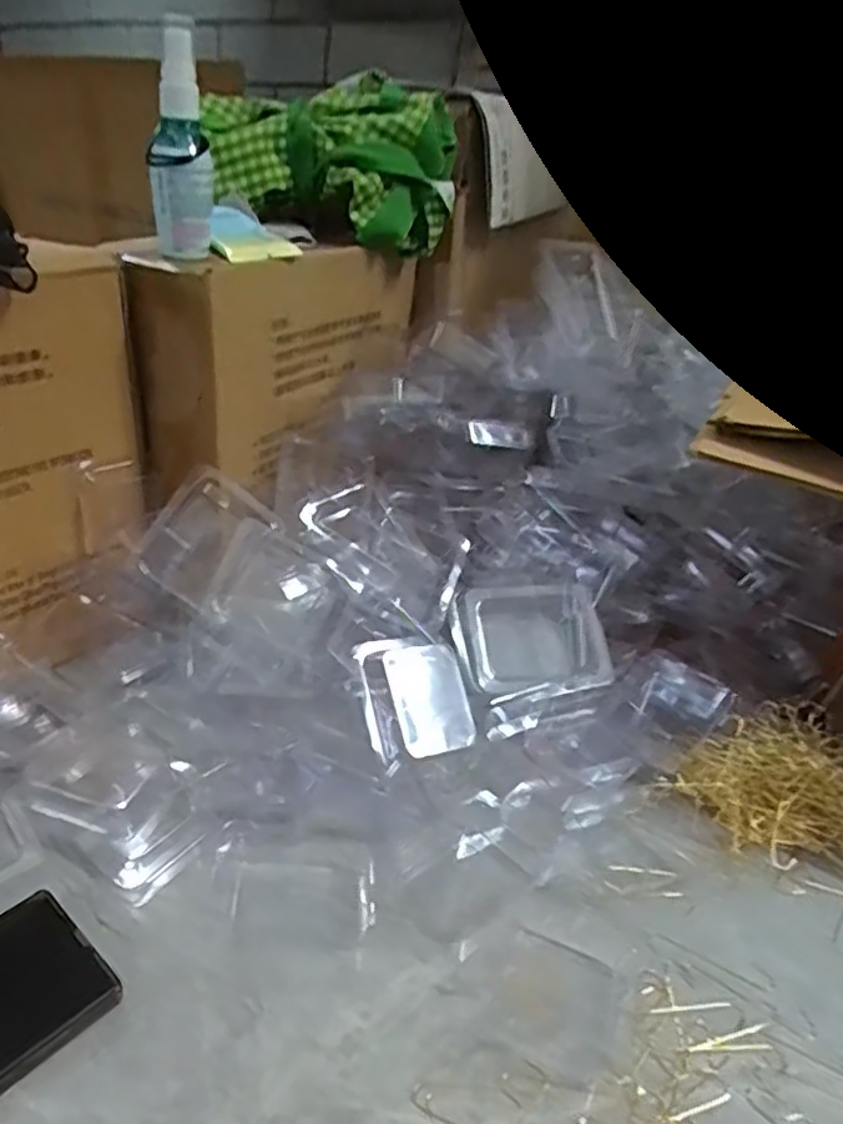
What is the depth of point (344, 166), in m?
0.54
